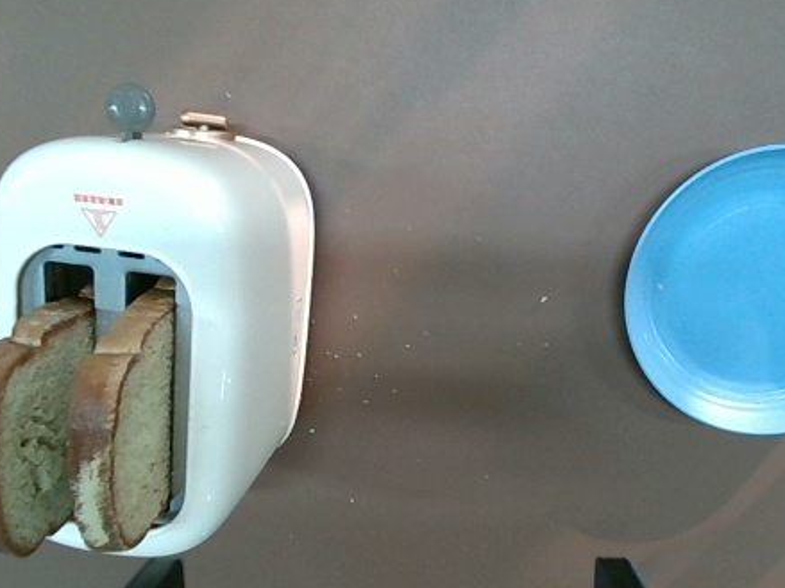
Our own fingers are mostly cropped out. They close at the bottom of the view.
- is the toaster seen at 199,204 more right than the gripper fingers
- no
- What move in the plane at right angles to the fingers makes the tool tip face the blue plate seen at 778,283 head-on?
- right by 247 mm and up by 53 mm
- how far is the hand from the outer slice seen at 8,431 at the finger tips
- 215 mm
- How far away from the viewer does the blue plate sit?
- 479 mm
- Along the direction of approach, how far does the toaster lie ahead of the tips?
- 175 mm
- Should the gripper go up or down in the onboard camera view so it's aimed squarely at the toaster?
- up
